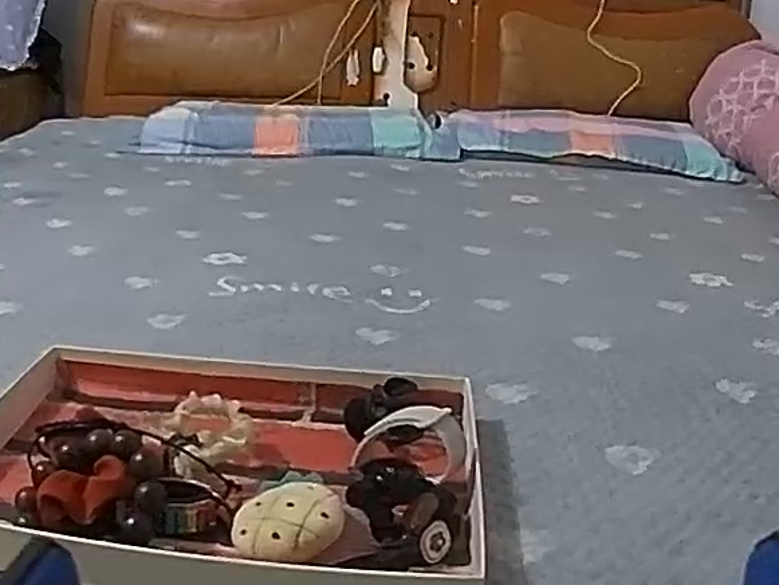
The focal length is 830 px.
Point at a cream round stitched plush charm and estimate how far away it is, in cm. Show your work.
Pixel: (288, 522)
Edges: (233, 521), (345, 521)
Apparent span = 345 - 233 = 112 px
Real span ≈ 6.1 cm
Distance = focal length × real span / apparent span = 830 × 6.1 / 112 = 45.2 cm
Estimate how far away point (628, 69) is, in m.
1.968
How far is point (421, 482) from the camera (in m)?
0.481
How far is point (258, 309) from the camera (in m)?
0.822
